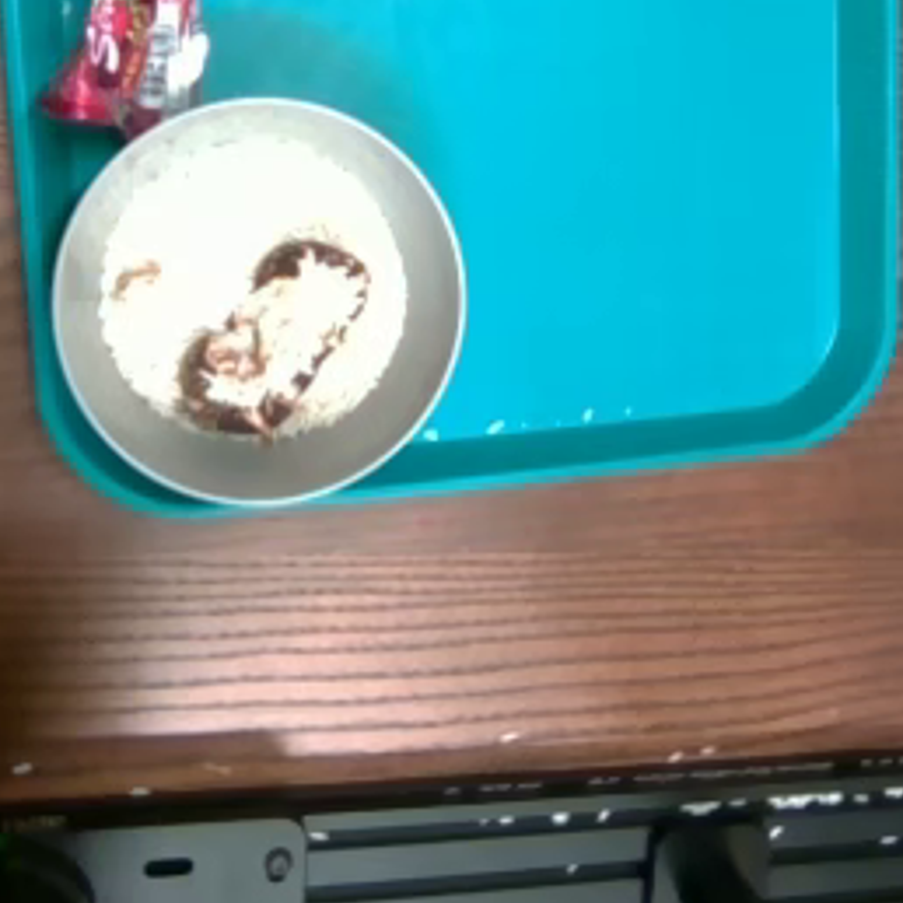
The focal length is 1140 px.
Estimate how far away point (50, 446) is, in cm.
36.7
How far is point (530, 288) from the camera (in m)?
0.397
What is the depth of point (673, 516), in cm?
42.0
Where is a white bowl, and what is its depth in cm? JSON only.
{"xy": [222, 467], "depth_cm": 34.6}
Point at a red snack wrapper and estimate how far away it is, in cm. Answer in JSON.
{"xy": [127, 78], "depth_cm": 32.9}
